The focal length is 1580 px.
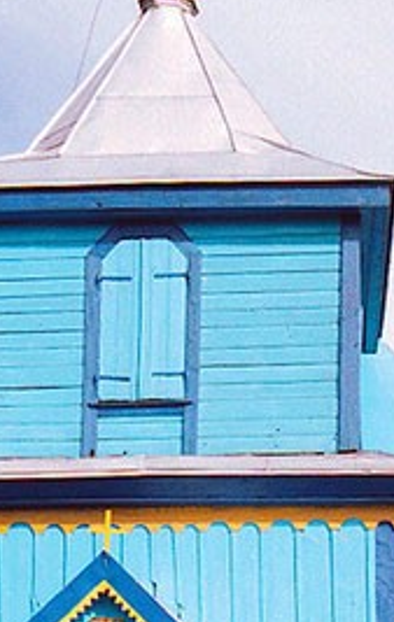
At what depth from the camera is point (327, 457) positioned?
11810 mm

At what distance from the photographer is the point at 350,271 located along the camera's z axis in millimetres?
12650

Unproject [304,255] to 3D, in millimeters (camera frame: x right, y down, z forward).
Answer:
(868, -452, 12814)

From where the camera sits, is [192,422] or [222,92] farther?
[222,92]

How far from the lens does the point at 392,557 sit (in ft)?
37.7

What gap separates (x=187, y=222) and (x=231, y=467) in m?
2.37

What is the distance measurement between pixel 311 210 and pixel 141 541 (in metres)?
3.04

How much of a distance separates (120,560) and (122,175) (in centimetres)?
324

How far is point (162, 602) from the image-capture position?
1164cm

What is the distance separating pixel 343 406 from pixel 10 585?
2.89 m

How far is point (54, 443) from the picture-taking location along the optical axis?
12.4 metres

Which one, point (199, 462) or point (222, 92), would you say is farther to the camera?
point (222, 92)

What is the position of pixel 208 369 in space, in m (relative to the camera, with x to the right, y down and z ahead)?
(0.09, 0.46, 12.52)

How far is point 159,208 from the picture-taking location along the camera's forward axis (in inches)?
507

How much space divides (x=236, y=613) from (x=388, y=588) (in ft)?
3.70

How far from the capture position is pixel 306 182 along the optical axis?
1270 cm

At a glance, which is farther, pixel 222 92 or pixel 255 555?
pixel 222 92

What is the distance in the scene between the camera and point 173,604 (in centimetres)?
1165

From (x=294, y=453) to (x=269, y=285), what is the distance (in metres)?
1.47

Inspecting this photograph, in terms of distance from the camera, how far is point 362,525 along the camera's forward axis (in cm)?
1158

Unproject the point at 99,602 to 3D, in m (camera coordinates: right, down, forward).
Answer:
(-0.66, 1.97, 10.59)
